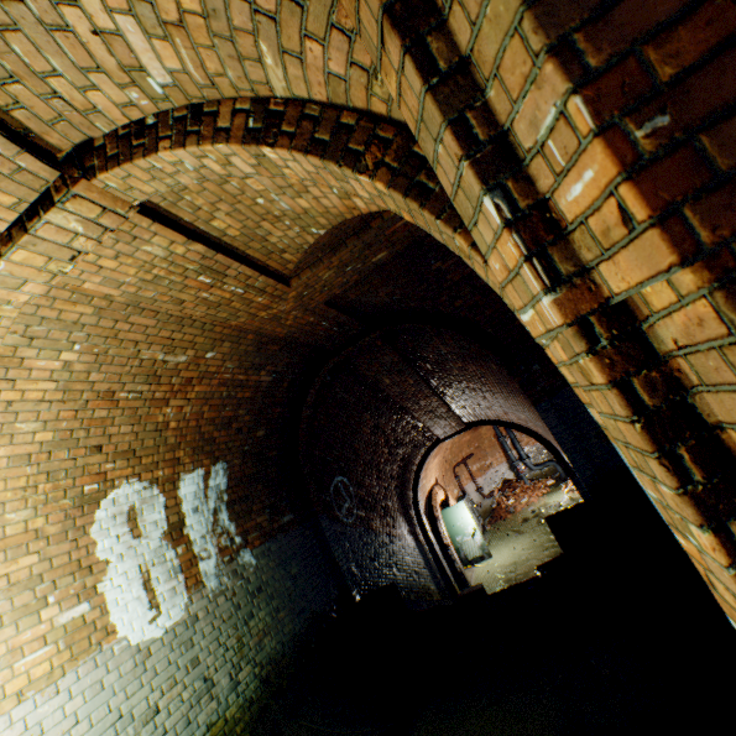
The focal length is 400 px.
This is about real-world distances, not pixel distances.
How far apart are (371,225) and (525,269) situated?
338 cm

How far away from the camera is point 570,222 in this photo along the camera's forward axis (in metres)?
0.93

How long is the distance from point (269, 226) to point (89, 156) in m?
1.34

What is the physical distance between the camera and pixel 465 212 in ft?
4.21

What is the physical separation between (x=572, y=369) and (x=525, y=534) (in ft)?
49.6

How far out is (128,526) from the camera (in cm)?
414

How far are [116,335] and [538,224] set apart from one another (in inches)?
150

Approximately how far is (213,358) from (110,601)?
105 inches

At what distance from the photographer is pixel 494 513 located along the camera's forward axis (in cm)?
1789

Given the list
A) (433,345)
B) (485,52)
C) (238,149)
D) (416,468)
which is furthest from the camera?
(416,468)

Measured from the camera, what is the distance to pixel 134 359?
396cm

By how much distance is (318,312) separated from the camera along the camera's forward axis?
17.5 feet

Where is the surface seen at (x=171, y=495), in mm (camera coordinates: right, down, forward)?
(-2342, 1525, 4726)

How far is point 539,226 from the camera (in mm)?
986

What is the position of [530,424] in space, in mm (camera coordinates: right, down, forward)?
(4190, 1483, 10141)

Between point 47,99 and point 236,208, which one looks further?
point 236,208

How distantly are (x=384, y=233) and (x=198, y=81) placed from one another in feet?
8.75

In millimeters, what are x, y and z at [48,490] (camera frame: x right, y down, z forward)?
(-2815, 1086, 3516)

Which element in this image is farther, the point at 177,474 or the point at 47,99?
the point at 177,474

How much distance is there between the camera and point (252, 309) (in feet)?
14.6

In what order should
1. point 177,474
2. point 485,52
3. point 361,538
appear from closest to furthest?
point 485,52 < point 177,474 < point 361,538

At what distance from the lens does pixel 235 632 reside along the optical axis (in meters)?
4.69

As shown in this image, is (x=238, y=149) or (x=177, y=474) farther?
(x=177, y=474)
